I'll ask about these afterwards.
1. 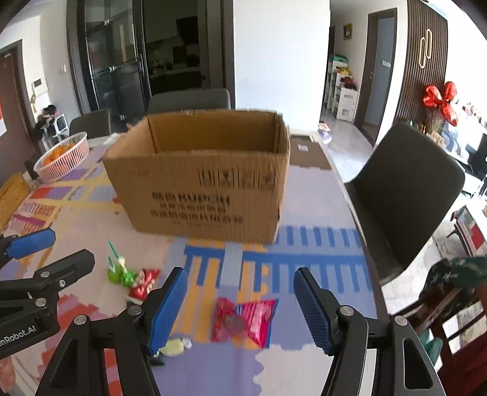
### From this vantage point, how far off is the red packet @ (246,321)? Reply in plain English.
Maybe 18.1 centimeters.

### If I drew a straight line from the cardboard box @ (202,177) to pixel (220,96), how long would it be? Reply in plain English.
Roughly 63.3 centimeters.

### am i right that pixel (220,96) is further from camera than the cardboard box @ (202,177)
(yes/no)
Yes.

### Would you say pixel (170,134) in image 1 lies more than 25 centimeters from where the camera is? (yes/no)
Yes.

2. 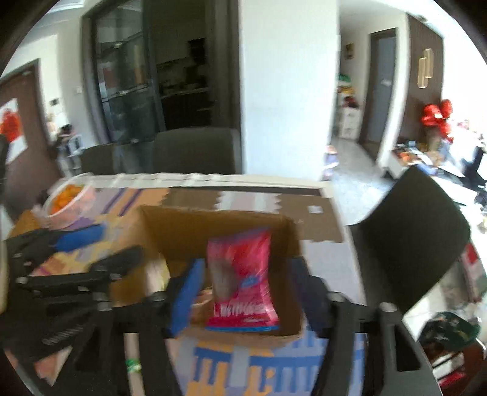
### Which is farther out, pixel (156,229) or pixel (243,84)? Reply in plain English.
Pixel (243,84) is deeper.

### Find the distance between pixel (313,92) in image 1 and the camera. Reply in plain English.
Around 118.3 centimeters.

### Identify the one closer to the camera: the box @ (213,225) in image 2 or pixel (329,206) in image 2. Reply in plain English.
The box @ (213,225) in image 2.

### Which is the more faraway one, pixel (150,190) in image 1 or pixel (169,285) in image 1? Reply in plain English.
I'd go with pixel (150,190) in image 1.

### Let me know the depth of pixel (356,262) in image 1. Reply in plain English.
It's 26.2 centimeters away.

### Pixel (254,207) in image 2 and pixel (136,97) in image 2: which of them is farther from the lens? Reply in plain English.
My answer is pixel (136,97) in image 2.

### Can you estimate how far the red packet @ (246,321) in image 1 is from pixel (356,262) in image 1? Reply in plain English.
19.3 centimeters

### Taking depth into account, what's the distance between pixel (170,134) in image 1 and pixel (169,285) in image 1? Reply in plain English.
Close to 30.8 centimeters.

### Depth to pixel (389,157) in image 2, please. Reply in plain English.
It's about 173.3 centimeters away.

